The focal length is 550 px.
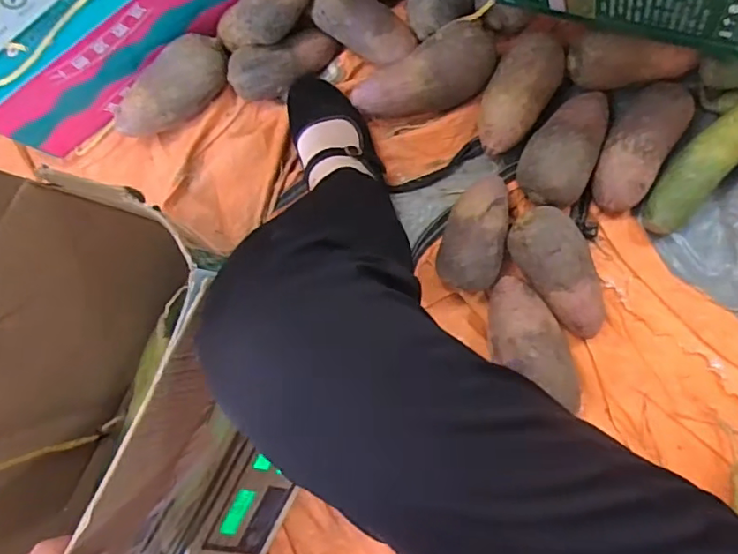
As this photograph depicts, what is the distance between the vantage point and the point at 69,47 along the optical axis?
0.626 meters

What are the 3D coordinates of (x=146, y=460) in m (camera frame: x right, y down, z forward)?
(-0.142, 0.117, 0.351)

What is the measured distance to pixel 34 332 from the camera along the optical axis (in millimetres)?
440

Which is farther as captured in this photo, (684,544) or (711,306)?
(711,306)

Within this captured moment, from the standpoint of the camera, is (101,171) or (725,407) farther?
(101,171)

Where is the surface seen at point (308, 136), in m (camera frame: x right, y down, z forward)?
(-0.071, -0.165, 0.646)

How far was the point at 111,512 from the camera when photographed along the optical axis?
1.115 ft

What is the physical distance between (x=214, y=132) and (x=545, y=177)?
0.424m

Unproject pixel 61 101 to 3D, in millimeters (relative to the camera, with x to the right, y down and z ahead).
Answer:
(-383, -219, 686)

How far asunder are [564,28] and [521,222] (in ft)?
0.805

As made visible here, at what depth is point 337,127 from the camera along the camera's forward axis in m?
0.646

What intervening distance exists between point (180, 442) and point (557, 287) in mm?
396

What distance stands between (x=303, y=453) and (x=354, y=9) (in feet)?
1.757

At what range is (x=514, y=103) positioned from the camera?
1.970ft

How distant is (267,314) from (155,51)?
0.569 metres

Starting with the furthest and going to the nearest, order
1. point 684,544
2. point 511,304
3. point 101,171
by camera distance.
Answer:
point 101,171
point 511,304
point 684,544

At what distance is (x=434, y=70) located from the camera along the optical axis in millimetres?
612

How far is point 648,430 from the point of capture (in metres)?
0.610

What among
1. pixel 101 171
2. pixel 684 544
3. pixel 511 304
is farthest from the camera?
pixel 101 171

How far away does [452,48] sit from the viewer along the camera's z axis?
1.987 feet

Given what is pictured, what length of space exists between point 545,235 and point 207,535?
1.626 ft

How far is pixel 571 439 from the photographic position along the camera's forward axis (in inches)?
11.69
